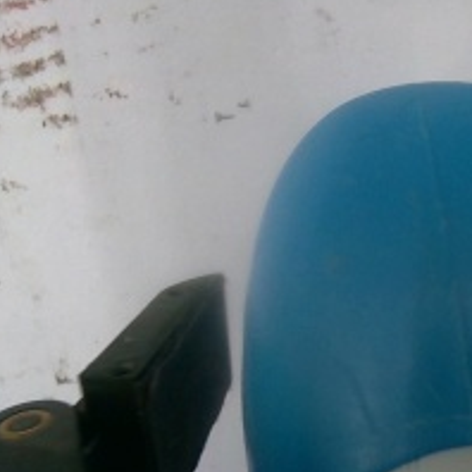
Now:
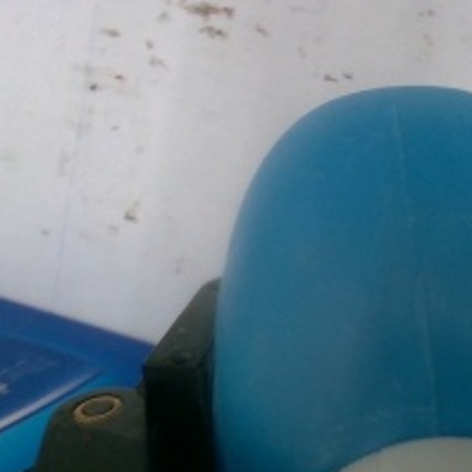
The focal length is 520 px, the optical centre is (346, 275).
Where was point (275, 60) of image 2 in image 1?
[147, 123]
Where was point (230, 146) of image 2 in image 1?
[139, 249]
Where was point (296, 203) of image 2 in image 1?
moved
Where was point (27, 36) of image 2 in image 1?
out of view
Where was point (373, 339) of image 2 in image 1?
moved
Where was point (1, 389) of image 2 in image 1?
out of view
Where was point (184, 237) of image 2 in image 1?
hidden
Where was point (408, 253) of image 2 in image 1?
moved
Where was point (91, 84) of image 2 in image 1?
out of view
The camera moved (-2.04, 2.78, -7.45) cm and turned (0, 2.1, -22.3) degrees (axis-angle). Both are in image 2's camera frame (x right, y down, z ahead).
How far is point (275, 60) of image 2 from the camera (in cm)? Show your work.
In image 1: (147, 123)
Lens distortion: small
Without the rotation = (147, 123) rotated by (0, -2.1, 22.3) degrees = (199, 52)
Disparity in x = 199 - 275 = -76 px
Pixels from centre = 199 - 346 = -147 px
Depth = (focal length * move right - pixels from centre * move ahead) / disparity = (520 * (-2.04) - (-147) * (-7.45)) / (-76) = (-1060.8 - 1095.15) / (-76) = -2155.95 / (-76) = 28.4 cm
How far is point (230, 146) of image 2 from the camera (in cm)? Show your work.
In image 1: (139, 249)
Lens distortion: small
Without the rotation = (139, 249) rotated by (0, -2.1, 22.3) degrees = (143, 167)
Disparity in x = 143 - 230 = -87 px
Pixels from centre = 143 - 346 = -203 px
Depth = (focal length * move right - pixels from centre * move ahead) / disparity = (520 * (-2.04) - (-203) * (-7.45)) / (-87) = (-1060.8 - 1512.35) / (-87) = -2573.15 / (-87) = 29.6 cm
